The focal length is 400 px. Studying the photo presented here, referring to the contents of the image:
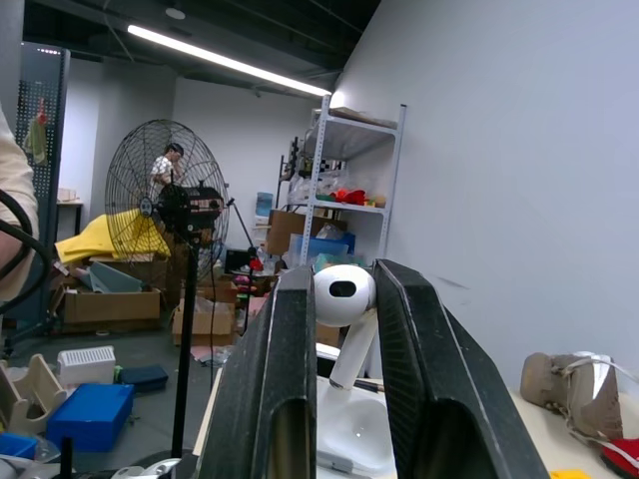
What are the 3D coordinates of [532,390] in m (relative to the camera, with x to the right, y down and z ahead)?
(0.393, 0.280, 0.692)

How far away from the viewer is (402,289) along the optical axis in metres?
0.077

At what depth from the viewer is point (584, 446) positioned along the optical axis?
0.567 metres

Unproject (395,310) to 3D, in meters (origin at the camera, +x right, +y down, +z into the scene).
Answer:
(0.016, 0.015, 0.075)

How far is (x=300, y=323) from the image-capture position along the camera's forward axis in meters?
0.069

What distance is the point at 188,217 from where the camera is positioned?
1070 mm

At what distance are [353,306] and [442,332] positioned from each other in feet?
0.103

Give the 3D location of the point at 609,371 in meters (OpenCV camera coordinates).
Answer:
(0.458, 0.212, 0.595)

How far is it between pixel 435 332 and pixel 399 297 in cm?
1.1

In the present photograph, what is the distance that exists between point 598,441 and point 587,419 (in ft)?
0.097

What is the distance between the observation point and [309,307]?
75 millimetres

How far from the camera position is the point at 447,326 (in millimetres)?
68

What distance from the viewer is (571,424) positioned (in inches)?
23.99

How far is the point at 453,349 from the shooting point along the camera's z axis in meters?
0.064

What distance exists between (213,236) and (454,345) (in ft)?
3.733

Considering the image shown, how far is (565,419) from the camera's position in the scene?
63.3cm
